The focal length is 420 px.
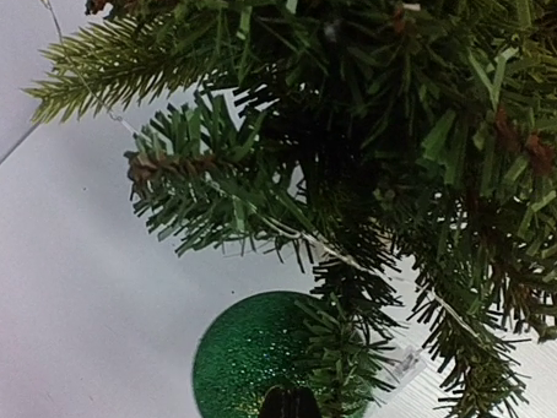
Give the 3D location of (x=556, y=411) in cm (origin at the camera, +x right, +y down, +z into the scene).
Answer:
(25.1, 18.9, 29.3)

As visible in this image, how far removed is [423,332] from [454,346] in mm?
211

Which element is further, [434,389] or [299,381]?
[434,389]

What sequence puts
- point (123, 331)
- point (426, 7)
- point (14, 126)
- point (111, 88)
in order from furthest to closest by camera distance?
point (14, 126) > point (123, 331) > point (111, 88) > point (426, 7)

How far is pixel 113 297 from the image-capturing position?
0.362m

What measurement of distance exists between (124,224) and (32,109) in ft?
0.689

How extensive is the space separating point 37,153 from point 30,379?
0.809 ft

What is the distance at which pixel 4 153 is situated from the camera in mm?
441

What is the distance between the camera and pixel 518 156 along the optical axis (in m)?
0.059

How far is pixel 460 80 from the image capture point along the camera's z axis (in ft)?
0.193

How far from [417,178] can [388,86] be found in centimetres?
2.0

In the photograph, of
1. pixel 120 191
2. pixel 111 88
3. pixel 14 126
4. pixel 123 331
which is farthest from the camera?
pixel 14 126

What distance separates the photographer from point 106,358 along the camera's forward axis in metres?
0.343

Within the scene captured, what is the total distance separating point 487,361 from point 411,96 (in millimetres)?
113

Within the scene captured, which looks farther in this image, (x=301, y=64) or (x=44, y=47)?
(x=44, y=47)

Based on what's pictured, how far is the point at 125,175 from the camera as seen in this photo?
0.404m

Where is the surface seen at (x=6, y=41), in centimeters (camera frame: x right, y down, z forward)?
(-29.1, -17.4, 35.5)

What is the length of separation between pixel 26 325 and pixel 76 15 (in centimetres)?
34.1

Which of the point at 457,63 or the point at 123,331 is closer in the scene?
the point at 457,63

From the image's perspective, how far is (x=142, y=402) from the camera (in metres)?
0.327

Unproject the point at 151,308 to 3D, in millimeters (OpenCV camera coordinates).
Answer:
(-114, 89, 357)

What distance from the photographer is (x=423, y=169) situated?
0.237ft

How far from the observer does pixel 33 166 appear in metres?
0.418
